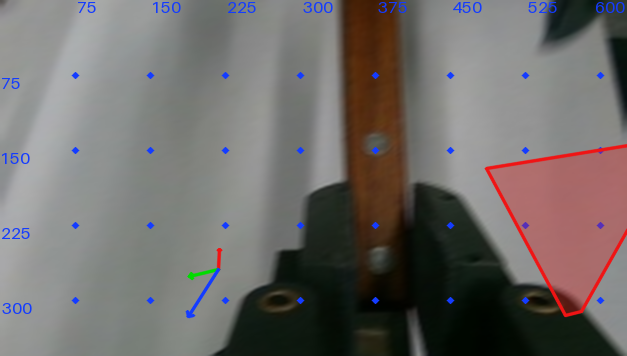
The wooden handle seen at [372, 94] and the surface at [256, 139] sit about 0.094 metres from each other.
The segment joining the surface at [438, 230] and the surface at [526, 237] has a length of 0.109 metres.
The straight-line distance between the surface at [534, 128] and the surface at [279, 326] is 0.163 metres.
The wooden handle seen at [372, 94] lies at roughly 0.101 metres from the camera.
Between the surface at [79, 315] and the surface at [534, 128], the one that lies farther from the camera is the surface at [534, 128].
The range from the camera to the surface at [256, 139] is 0.189 metres.
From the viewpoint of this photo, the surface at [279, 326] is 0.063 metres away.
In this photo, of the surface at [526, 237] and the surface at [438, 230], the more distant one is the surface at [526, 237].
